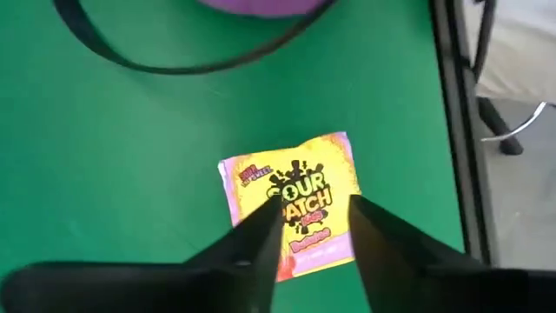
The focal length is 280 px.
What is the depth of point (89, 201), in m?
0.161
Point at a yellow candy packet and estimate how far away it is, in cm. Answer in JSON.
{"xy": [291, 196], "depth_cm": 16.3}
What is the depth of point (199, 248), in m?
0.167
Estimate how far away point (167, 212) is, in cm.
16.5
